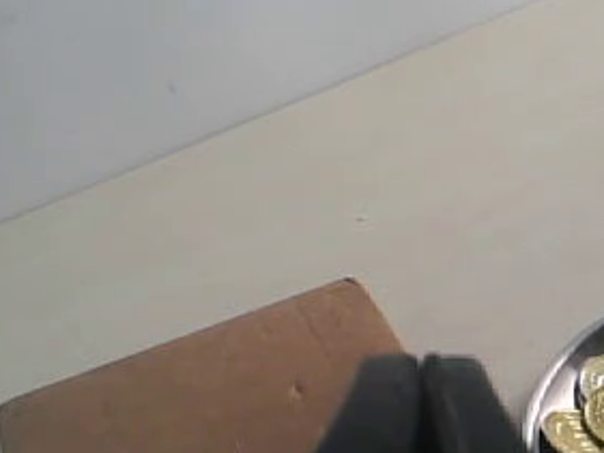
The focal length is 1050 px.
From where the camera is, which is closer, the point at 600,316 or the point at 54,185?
the point at 600,316

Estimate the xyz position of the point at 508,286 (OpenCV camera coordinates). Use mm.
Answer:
(107, 32, 546)

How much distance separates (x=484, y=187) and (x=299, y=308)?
0.260 m

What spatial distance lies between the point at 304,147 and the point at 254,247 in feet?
0.357

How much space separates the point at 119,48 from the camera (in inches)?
26.64

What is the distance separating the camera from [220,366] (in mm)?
376

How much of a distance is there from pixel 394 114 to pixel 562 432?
31.6 cm

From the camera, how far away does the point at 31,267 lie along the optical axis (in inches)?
25.59

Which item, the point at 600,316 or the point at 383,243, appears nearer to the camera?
the point at 600,316

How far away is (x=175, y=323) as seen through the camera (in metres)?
0.579

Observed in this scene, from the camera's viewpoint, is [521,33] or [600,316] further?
[521,33]

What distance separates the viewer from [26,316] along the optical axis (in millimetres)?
611

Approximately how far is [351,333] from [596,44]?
0.444 metres

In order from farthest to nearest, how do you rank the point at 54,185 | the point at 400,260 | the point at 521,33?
the point at 521,33
the point at 54,185
the point at 400,260

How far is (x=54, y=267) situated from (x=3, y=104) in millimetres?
105

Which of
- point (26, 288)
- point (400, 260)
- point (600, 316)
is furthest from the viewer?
point (26, 288)

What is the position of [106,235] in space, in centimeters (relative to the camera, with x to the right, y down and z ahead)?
(-11.7, 0.4, 66.2)

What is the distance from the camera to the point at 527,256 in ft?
1.847

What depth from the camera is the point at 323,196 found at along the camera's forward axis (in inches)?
25.55

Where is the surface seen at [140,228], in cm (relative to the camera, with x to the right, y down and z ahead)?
(-9.7, 0.1, 66.1)

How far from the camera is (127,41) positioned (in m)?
0.676

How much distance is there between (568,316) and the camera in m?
0.518

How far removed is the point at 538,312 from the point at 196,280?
0.639 ft
